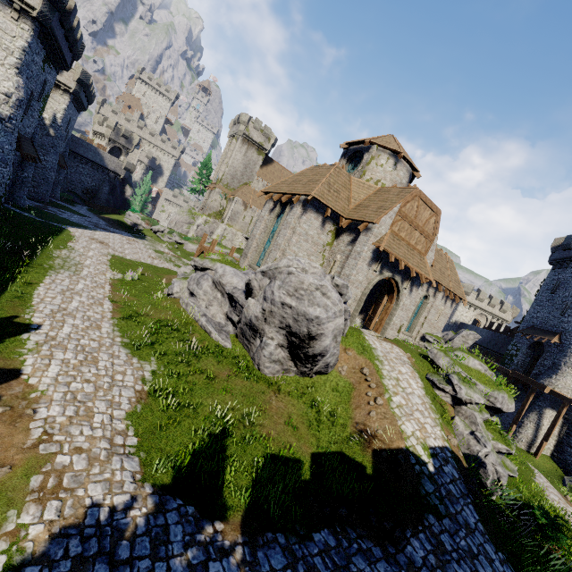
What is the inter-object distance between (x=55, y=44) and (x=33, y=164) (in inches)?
449

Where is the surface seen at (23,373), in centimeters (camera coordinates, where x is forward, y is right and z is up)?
(816, -749, -249)

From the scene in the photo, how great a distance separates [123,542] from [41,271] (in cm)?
1507

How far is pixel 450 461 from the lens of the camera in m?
10.6

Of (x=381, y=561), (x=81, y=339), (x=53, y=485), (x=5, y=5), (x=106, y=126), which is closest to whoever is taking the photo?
(x=53, y=485)

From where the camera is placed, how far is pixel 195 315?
1627cm

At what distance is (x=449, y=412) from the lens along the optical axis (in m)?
14.6

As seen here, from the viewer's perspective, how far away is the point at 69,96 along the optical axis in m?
35.6

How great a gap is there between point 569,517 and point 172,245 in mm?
48006

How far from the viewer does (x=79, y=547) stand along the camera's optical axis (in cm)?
489

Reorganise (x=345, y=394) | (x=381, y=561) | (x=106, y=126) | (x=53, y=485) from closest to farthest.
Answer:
(x=53, y=485) → (x=381, y=561) → (x=345, y=394) → (x=106, y=126)

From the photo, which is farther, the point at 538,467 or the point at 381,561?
the point at 538,467

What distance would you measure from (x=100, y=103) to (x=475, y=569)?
94537 mm

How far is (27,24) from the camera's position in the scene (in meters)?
19.2

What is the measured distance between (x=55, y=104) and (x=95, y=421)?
44.6 metres

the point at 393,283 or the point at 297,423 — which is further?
the point at 393,283

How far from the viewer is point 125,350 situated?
37.3 ft

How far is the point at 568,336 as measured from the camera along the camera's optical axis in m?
28.0

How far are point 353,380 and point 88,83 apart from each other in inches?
1846

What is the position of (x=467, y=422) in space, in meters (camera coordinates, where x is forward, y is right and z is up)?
(14.07, 8.95, -6.71)

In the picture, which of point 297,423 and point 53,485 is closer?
point 53,485

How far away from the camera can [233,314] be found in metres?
15.5

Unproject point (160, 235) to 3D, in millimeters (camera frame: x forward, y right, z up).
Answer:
(45969, -20183, 8116)
